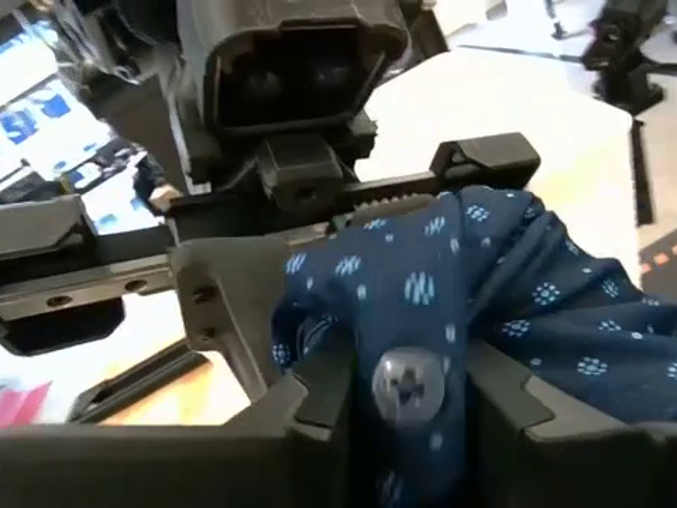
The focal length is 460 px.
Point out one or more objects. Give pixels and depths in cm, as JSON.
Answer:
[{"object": "navy dotted garment", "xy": [395, 318], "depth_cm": 8.0}, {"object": "cloth", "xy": [535, 305], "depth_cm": 10.4}]

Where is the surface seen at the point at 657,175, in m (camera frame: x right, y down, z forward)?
(1.291, -0.317, 1.789)

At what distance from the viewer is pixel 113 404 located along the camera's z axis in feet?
2.402

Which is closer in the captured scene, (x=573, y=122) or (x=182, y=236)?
(x=182, y=236)

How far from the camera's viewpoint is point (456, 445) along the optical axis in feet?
0.244

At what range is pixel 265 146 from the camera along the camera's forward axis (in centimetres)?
12.7

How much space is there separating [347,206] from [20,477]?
117mm

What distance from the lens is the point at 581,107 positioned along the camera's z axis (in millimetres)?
290

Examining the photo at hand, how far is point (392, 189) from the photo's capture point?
0.493 ft

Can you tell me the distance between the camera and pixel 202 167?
0.426ft

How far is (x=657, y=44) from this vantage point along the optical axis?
2585 mm

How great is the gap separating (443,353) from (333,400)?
0.072 ft

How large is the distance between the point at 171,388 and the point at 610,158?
0.671 meters

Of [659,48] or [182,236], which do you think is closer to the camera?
[182,236]

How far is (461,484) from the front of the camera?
74 mm

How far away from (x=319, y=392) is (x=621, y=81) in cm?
73.3

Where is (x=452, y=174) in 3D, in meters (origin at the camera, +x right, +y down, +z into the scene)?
(0.039, -0.027, 0.155)

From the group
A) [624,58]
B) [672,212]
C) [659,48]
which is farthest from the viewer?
[659,48]
